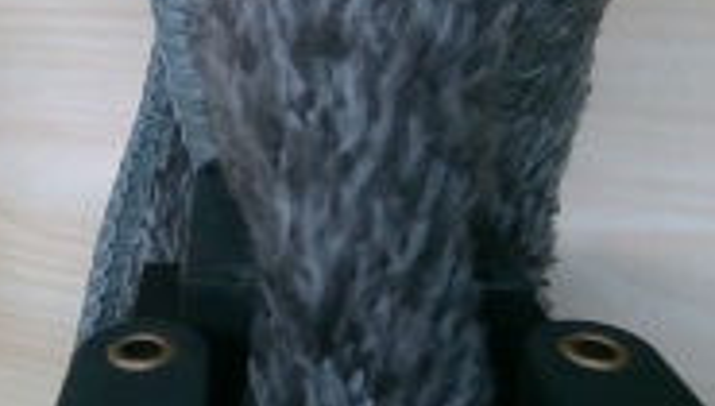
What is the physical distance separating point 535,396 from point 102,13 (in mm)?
198

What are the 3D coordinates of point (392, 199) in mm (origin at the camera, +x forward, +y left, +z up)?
(72, -3, 0)

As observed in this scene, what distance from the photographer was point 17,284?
0.196m

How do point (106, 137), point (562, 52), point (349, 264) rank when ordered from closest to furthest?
point (349, 264), point (562, 52), point (106, 137)

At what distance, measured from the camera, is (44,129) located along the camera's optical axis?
0.713ft

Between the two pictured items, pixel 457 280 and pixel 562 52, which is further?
pixel 562 52

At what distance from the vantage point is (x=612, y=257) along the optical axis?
7.48 inches

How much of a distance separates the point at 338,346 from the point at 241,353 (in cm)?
1.2

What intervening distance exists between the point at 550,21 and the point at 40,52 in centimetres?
16.6

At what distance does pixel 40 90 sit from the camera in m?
0.223

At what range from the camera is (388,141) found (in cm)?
7.2

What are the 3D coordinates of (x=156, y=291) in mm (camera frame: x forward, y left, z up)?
(85, 21, -9)

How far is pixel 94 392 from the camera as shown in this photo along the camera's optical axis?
0.065 m

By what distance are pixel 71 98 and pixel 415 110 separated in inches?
6.76

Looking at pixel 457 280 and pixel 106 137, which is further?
pixel 106 137

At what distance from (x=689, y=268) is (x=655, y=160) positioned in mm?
27

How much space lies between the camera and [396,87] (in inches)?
2.84

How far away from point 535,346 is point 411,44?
0.028 metres

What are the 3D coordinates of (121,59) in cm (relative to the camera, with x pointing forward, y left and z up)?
(22.6, 6.6, 4.0)

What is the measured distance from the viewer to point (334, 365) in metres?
0.071

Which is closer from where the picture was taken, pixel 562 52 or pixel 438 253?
pixel 438 253

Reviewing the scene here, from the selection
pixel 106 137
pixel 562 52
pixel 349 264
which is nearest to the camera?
pixel 349 264

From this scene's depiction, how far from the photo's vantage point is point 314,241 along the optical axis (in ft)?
0.237
